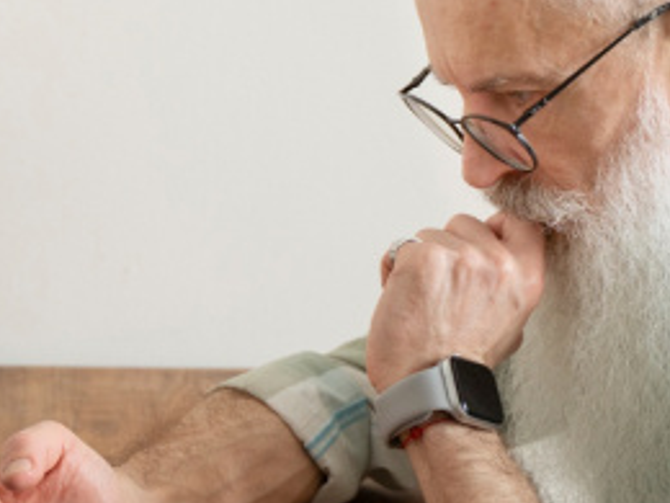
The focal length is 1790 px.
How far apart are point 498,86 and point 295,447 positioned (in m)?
0.33

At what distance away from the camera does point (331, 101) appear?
6.80 feet

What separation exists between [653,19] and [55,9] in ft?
2.75

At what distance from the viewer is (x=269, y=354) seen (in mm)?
2129

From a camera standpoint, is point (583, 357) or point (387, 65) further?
point (387, 65)

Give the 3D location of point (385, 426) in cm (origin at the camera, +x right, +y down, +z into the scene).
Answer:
(4, 13, 136)

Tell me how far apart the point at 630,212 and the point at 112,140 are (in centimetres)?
79

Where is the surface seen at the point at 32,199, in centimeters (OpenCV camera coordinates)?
(-35, -6, 204)

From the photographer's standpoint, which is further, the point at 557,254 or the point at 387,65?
the point at 387,65

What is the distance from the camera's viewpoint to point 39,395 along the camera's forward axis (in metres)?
1.84

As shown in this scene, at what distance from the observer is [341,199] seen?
2105 millimetres

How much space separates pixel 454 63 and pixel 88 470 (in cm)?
42

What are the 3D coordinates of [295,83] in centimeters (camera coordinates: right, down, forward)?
(-5, -19, 206)

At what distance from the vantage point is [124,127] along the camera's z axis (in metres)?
2.04

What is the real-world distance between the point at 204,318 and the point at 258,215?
137 mm

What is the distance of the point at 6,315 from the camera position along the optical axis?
205cm

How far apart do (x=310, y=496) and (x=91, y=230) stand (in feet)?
2.25

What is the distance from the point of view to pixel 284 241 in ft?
6.90

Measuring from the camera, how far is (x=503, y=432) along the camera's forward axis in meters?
1.39

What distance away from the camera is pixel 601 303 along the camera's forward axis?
1473 mm
